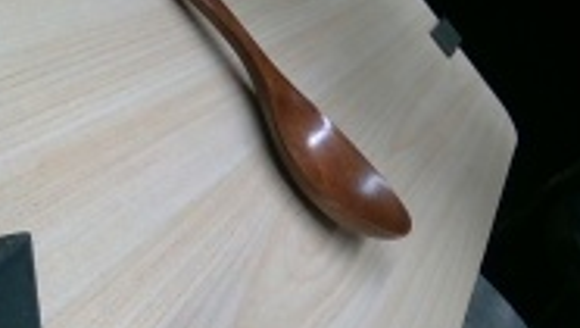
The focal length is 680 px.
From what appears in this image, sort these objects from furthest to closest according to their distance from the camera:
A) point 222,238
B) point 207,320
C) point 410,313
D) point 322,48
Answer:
point 322,48
point 410,313
point 222,238
point 207,320

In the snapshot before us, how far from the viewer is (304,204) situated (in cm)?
22.9

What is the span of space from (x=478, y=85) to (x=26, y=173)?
356 mm

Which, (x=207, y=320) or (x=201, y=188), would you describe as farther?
(x=201, y=188)

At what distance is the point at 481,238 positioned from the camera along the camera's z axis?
12.59 inches

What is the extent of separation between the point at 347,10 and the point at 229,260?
0.203 metres

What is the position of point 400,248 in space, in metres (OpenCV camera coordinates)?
(0.042, 0.033, 0.260)

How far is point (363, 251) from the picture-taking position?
0.785ft

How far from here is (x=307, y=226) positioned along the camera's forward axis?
0.224 metres

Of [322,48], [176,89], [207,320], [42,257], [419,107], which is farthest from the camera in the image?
[419,107]

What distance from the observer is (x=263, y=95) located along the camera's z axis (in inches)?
9.13

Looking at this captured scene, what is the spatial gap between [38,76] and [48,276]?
0.057m

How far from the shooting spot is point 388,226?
8.99 inches

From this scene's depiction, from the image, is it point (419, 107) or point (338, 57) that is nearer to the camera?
point (338, 57)

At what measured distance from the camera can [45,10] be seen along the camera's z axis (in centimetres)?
18.9

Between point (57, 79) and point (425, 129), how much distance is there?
0.211 metres

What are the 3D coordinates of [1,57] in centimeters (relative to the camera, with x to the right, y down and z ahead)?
(-7.1, -2.6, 16.8)

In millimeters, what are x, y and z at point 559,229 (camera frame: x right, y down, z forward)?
(154, 38, 388)

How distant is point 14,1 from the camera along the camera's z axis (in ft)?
0.599

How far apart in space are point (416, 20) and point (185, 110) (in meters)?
0.258

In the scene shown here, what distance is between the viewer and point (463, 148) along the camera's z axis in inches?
14.44

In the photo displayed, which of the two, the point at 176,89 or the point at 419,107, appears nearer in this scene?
the point at 176,89

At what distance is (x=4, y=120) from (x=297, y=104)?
0.105 metres
